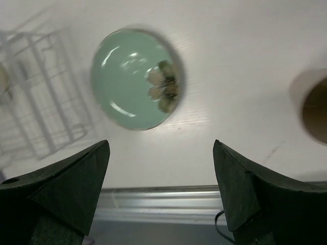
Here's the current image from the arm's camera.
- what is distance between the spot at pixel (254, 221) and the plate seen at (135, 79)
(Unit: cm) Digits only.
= 36.9
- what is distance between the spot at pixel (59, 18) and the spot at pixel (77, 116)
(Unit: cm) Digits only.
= 22.6
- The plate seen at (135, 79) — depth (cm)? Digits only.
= 41.0
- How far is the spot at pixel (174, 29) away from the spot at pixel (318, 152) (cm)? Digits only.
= 33.1
